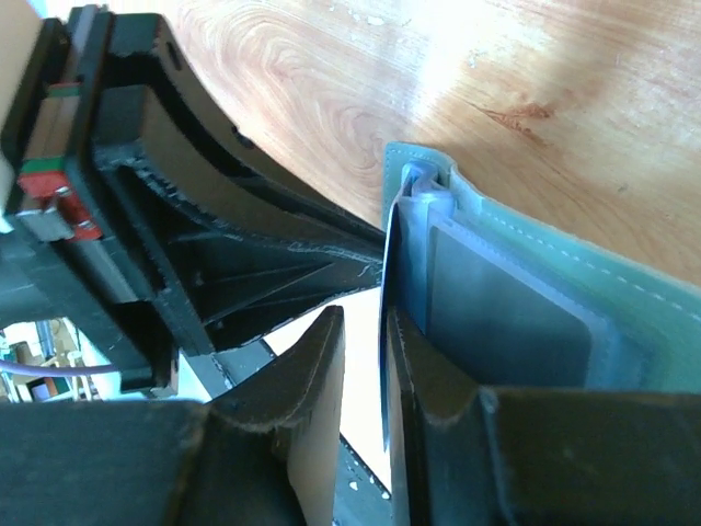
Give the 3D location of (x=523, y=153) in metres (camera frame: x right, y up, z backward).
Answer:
(0.055, 0.035, -0.148)

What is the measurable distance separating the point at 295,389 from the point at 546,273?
0.075 meters

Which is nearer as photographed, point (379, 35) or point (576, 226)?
point (576, 226)

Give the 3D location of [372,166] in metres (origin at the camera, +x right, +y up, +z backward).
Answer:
(0.010, 0.041, -0.201)

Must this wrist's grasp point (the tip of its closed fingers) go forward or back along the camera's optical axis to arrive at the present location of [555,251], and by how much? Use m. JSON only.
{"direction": "back", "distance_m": 0.030}

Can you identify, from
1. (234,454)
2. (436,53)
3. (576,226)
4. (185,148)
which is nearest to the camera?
(234,454)

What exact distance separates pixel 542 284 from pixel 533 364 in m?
0.023

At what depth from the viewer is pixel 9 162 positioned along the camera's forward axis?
0.096m

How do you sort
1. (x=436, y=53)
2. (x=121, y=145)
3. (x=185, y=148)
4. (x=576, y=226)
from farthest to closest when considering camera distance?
(x=436, y=53) → (x=576, y=226) → (x=185, y=148) → (x=121, y=145)

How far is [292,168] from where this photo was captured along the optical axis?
0.807 ft

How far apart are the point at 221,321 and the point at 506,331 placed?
0.100m

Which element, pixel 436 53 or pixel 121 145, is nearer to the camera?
pixel 121 145

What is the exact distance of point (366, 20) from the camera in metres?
0.184

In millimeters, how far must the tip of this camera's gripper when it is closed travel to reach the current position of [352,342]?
98

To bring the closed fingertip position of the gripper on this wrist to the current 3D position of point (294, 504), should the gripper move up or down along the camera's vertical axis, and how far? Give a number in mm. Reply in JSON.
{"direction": "down", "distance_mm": 16}

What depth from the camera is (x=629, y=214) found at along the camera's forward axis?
0.128m

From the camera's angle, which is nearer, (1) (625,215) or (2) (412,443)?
(2) (412,443)

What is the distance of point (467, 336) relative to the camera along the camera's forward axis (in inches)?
5.52

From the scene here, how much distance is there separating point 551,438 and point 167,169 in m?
0.097

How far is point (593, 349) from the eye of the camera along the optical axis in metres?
0.116

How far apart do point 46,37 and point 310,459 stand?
113mm

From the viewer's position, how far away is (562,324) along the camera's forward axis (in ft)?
0.391

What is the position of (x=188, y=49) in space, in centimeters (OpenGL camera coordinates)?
(-10.3, 13.6, -30.1)

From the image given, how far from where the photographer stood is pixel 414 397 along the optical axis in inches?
3.02

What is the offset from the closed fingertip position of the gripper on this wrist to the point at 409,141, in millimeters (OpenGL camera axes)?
(25, 64, -32)

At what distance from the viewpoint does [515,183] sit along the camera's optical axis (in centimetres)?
15.2

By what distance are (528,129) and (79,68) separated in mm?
123
